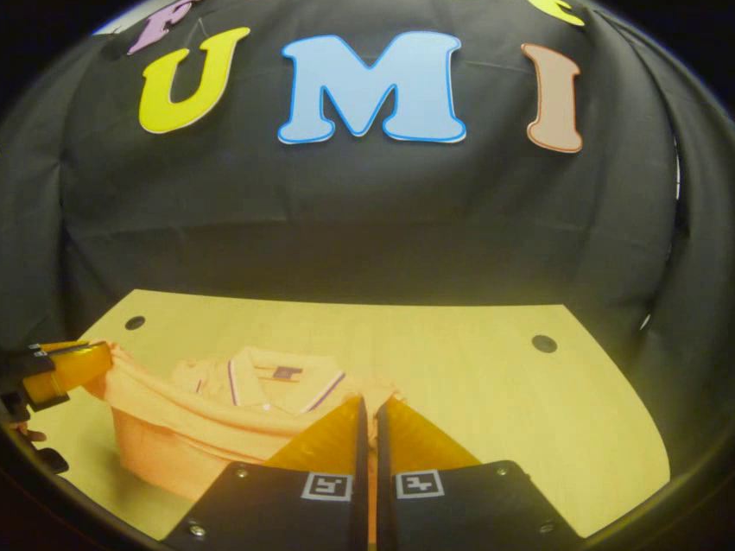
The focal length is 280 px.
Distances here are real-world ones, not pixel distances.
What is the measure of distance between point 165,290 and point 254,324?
1.126ft

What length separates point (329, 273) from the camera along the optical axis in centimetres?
55.9

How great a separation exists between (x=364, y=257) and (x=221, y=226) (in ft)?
1.025

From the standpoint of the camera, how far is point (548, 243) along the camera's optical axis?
49.6 cm

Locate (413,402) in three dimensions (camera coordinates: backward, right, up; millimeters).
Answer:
(-333, 62, -195)

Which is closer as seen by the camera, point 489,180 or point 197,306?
point 489,180

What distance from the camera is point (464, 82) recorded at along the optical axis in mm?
369

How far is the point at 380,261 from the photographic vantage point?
0.542 meters

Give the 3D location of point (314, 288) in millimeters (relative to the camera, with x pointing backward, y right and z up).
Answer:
(-576, -111, -32)

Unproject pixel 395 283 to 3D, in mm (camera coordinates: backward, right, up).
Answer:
(-562, 57, -19)

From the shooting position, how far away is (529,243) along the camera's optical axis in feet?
1.643

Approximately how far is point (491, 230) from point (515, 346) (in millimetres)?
256

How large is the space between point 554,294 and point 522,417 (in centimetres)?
38.5

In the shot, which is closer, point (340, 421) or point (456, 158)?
point (340, 421)

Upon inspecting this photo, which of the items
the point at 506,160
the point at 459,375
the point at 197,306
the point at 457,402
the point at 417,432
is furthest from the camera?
the point at 197,306

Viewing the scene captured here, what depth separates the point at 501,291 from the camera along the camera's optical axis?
55.4 centimetres

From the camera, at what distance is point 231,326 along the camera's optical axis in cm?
46.9

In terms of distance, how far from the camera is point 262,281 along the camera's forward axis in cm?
57.3

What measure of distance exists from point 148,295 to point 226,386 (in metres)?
0.429

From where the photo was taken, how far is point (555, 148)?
1.300ft

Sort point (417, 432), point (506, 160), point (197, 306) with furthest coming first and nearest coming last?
point (197, 306)
point (506, 160)
point (417, 432)

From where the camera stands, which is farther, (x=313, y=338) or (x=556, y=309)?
(x=556, y=309)

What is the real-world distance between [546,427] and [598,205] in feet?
1.697
